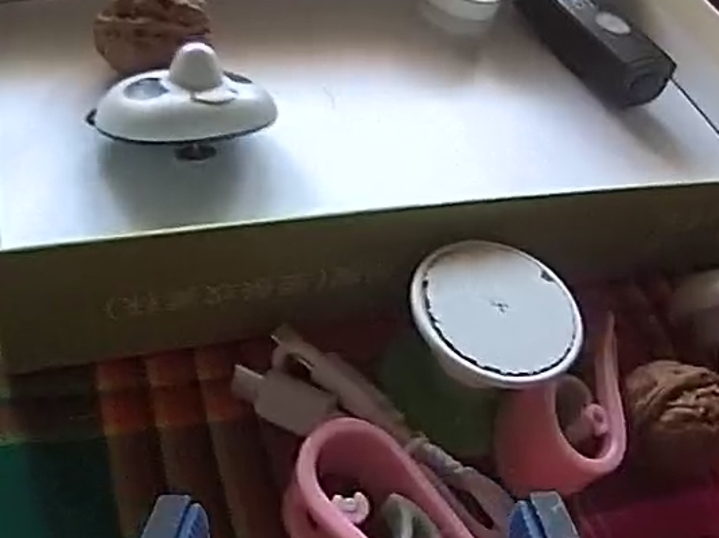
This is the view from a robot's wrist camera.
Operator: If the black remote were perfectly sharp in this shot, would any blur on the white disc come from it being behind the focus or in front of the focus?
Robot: In front of the focus.
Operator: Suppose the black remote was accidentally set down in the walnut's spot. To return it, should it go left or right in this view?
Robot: Right.
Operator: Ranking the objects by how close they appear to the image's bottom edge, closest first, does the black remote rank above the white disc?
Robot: No.
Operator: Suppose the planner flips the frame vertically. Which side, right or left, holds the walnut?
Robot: Left.
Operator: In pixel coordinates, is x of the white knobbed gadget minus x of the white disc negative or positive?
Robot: Negative.
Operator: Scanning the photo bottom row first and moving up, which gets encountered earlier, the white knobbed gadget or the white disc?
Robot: The white disc.
